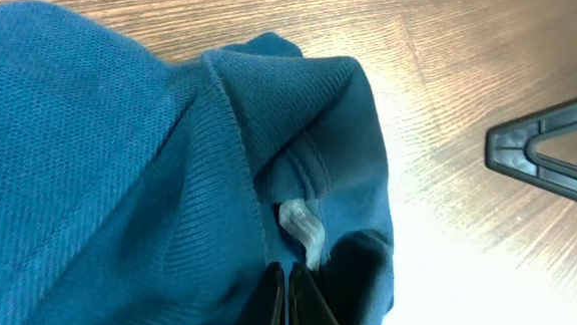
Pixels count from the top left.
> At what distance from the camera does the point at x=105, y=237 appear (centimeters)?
I'd say 10.5 cm.
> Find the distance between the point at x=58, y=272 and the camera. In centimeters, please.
That's 9.8 cm.
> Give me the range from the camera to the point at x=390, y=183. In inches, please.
About 8.6 in from the camera.
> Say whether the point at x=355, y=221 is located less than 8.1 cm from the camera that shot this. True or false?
false
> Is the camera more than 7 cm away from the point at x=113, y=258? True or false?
true
